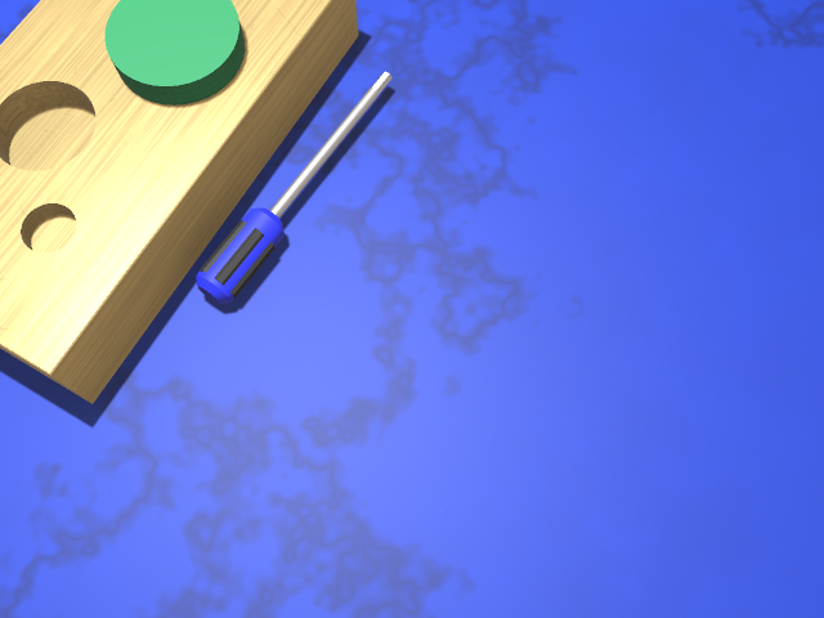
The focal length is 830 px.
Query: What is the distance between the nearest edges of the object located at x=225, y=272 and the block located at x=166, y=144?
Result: approx. 0.8 centimetres
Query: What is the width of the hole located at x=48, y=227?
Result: approx. 2.0 centimetres
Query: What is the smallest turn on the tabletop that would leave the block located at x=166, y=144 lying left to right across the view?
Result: approx. 60 deg
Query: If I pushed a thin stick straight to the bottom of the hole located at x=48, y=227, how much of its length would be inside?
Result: approx. 0.9 centimetres
